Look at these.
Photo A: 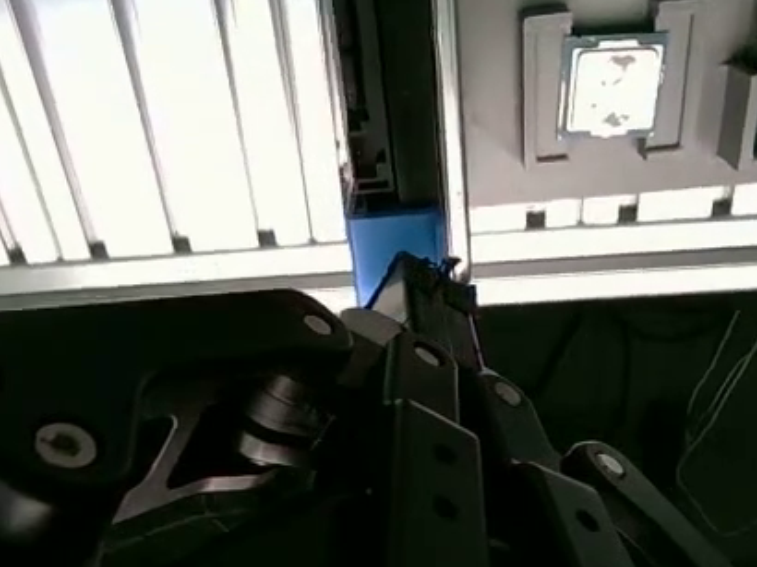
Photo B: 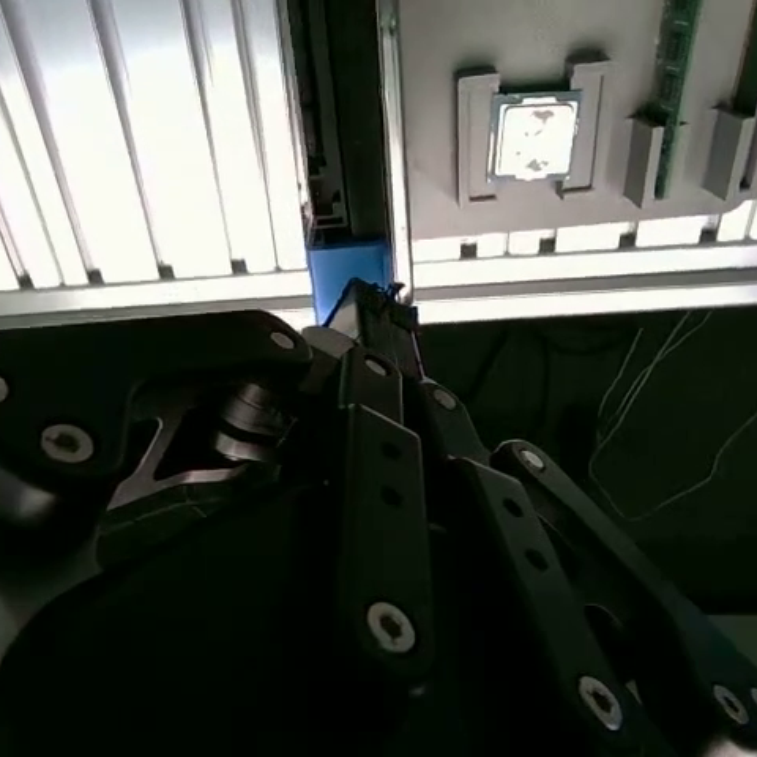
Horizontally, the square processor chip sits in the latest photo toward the right.
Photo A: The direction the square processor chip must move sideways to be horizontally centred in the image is left.
